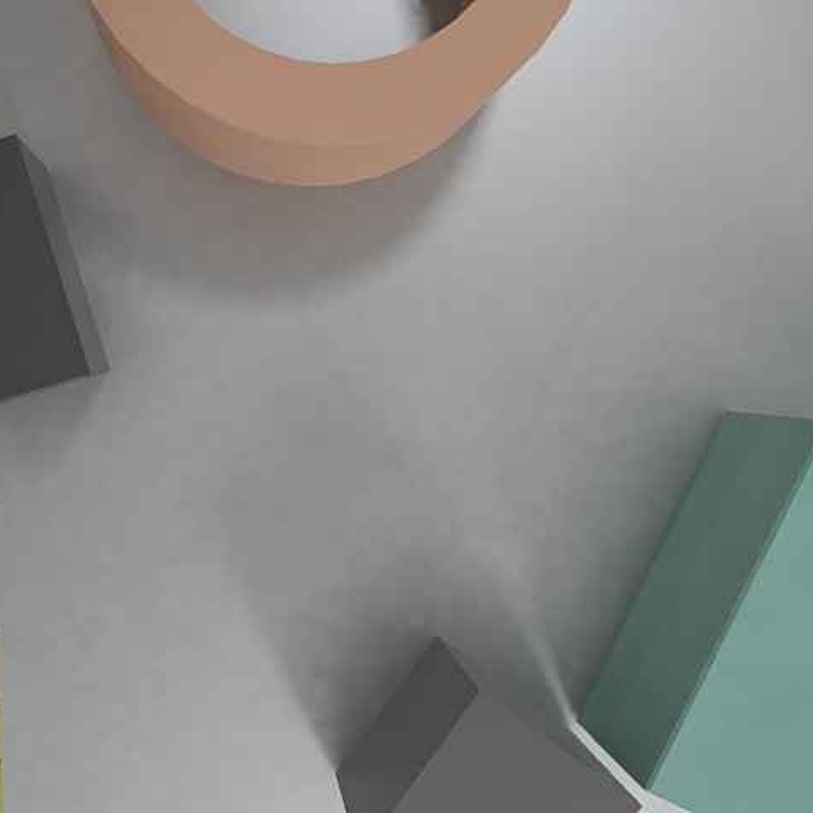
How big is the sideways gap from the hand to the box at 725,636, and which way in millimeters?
Right: 86 millimeters
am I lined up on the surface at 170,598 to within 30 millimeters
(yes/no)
No
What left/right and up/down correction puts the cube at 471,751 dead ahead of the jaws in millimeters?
Right: 32 millimeters / down: 68 millimeters
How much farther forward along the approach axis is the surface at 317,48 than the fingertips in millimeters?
175 millimeters
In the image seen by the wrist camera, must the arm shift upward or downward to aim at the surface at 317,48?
Up
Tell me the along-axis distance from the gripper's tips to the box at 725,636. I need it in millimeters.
108 millimeters
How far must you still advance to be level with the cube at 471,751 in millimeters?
102 millimeters
